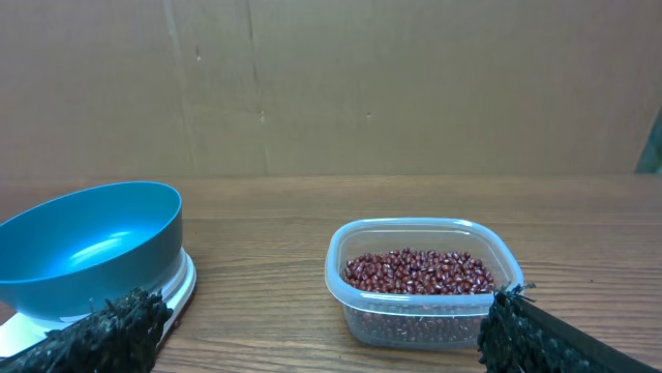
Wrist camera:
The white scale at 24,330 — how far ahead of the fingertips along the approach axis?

Estimated 147 mm.

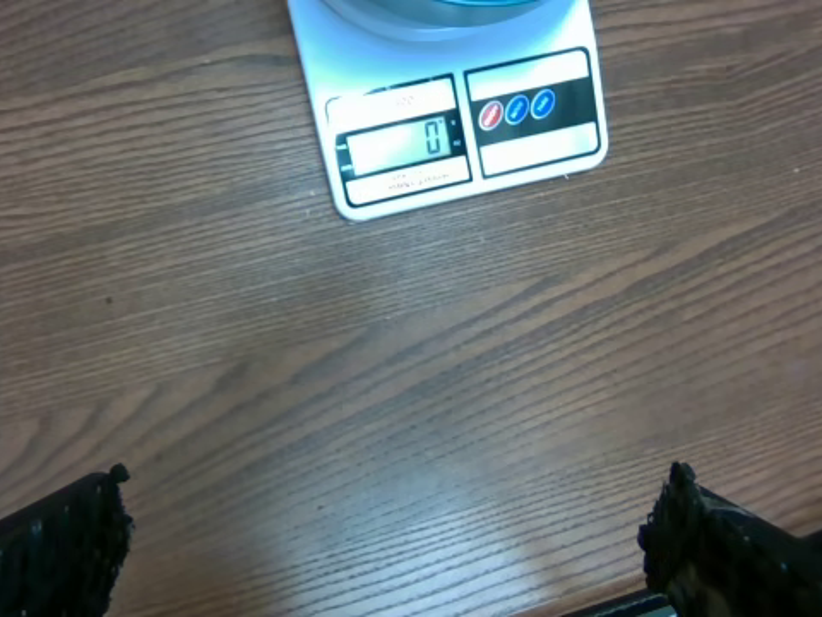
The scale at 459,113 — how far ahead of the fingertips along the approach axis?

Estimated 235 mm.

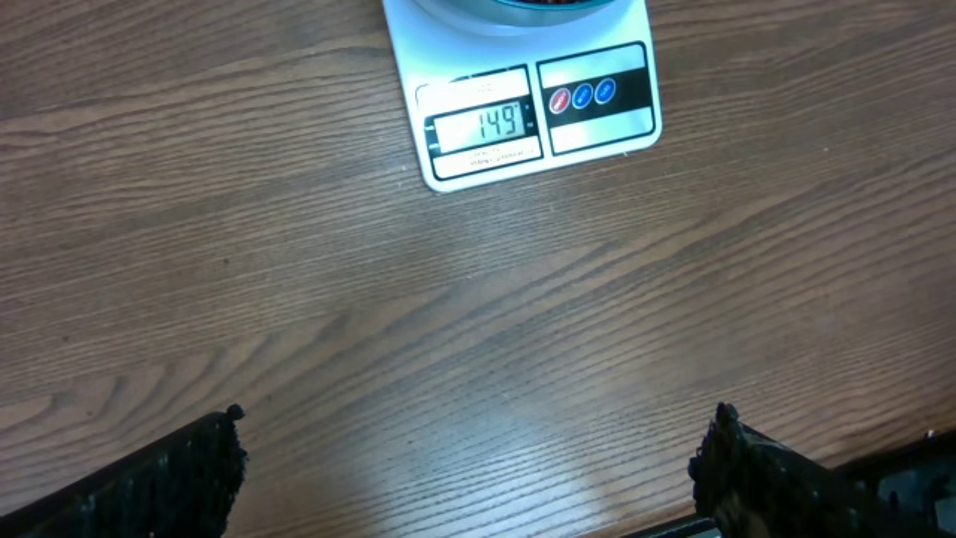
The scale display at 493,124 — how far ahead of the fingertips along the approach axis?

Estimated 231 mm.

